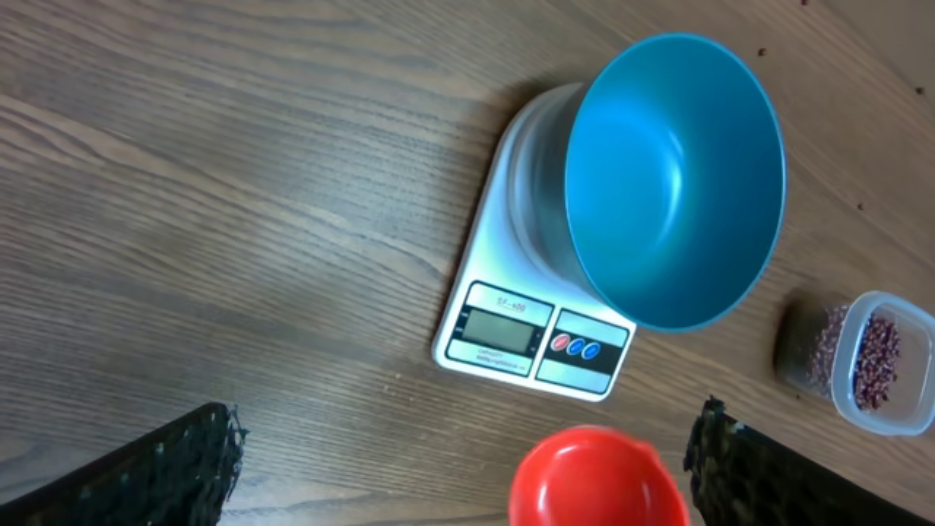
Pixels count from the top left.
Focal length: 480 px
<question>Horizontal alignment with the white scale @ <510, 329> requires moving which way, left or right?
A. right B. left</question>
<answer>A</answer>
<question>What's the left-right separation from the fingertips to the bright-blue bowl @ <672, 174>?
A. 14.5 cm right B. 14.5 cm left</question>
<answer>A</answer>
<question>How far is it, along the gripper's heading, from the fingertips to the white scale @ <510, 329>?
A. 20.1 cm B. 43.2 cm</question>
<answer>A</answer>
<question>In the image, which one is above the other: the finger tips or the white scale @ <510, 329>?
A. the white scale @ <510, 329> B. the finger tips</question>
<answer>A</answer>
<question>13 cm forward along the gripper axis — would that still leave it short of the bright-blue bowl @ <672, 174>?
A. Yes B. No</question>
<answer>A</answer>
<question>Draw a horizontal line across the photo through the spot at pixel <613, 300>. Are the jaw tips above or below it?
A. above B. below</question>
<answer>B</answer>
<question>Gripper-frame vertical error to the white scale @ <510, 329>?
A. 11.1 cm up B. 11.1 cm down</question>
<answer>B</answer>
